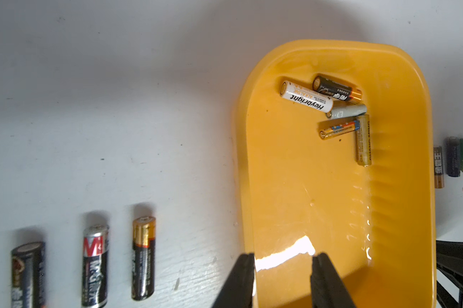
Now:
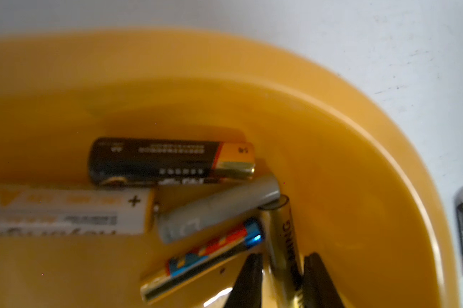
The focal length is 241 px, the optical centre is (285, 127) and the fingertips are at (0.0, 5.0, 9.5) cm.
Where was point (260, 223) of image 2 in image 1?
[359, 121]
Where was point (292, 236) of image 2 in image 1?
[369, 128]
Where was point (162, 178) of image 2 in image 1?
[336, 93]
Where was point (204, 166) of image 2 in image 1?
[348, 92]
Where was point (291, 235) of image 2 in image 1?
[369, 127]
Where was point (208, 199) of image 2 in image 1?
[345, 106]
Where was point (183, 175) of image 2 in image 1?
[342, 93]
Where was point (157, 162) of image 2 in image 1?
[336, 86]
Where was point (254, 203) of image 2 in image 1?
[358, 112]
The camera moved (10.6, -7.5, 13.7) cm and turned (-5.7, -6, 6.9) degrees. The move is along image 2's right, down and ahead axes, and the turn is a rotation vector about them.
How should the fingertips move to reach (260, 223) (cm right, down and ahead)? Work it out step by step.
Same point in image 1: (359, 121)
Lens distortion: small
Without the rotation = (359, 121) rotated by (5.7, 6, -6.9) degrees = (386, 85)
Parallax in y = 85 - 223 = -138 px
Pixels from centre = 85 - 127 = -42 px
Depth = (focal length × move down - pixels from centre × move ahead) / parallax = (241 × (-7.5) - (-42) × 13.7) / (-138) = (-1807.5 - (-575.4)) / (-138) = -1232.1 / (-138) = 8.9 cm
Right of the camera ≈ -0.9 cm
Down from the camera ≈ 3.4 cm
From the fingertips = (right, down, depth) - fingertips = (-0.9, 3.4, 8.9) - (0.0, 5.0, 9.5) = (-0.9, -1.6, -0.6) cm
If I closed now, would that point be between the fingertips? maybe
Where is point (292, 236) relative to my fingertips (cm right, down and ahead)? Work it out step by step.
Same point in image 1: (369, 128)
Lens distortion: small
Without the rotation = (369, 128) rotated by (5.7, 6, -6.9) degrees = (397, 91)
Parallax in y = 91 - 236 = -145 px
Pixels from centre = 91 - 127 = -36 px
Depth = (focal length × move down - pixels from centre × move ahead) / parallax = (241 × (-7.5) - (-36) × 13.7) / (-145) = (-1807.5 - (-493.2)) / (-145) = -1314.3 / (-145) = 9.1 cm
Right of the camera ≈ 0.3 cm
Down from the camera ≈ 3.9 cm
From the fingertips = (right, down, depth) - fingertips = (0.3, 3.9, 9.1) - (0.0, 5.0, 9.5) = (0.3, -1.1, -0.4) cm
If I closed now, would that point be between the fingertips? maybe
